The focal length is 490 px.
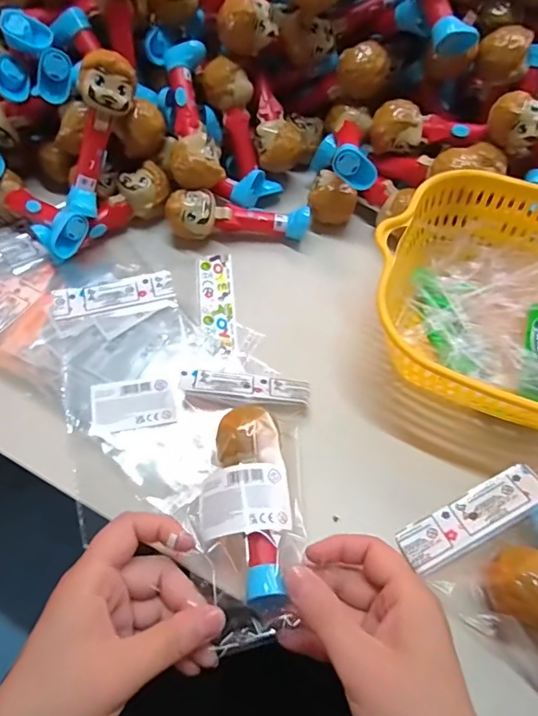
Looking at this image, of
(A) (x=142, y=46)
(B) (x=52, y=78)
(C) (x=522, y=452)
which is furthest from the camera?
(A) (x=142, y=46)

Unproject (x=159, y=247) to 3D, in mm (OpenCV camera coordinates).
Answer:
(-101, -102, 449)

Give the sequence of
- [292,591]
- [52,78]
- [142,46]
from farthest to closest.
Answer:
[142,46]
[52,78]
[292,591]

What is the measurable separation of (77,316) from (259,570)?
24.9cm

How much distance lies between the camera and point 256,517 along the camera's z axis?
28.1 cm

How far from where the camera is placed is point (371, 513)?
34.0cm

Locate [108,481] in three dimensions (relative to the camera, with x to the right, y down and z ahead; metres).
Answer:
(-0.112, 0.087, 0.342)

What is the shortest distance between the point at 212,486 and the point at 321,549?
7.5 cm

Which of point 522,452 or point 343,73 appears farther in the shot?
point 343,73

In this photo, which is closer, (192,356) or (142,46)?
(192,356)

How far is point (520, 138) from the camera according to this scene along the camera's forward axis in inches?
16.29

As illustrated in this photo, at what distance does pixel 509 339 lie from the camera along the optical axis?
371 mm

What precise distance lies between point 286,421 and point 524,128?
31.8 cm

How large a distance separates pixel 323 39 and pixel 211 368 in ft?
1.01

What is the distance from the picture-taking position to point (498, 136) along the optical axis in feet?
1.39

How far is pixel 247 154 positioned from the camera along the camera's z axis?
18.02 inches

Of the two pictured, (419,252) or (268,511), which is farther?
(419,252)

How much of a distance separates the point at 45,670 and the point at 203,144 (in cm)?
38.2

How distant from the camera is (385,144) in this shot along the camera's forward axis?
0.43m

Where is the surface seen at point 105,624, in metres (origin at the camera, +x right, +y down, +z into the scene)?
(-0.083, 0.136, 0.249)

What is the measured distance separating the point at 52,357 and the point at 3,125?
211 mm

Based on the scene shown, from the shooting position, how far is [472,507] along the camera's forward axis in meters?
0.32

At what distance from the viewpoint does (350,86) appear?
0.44 metres
